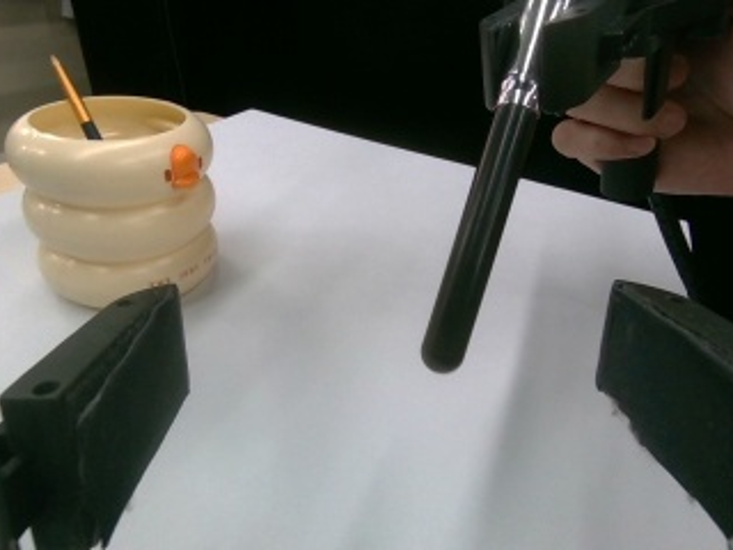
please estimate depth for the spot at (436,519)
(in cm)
20.0 cm.

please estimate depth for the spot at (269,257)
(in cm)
34.6 cm.

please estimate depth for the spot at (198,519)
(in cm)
18.6 cm.

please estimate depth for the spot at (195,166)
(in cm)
25.5 cm.

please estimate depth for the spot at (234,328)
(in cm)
27.9 cm.

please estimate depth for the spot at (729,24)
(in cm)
18.6 cm.

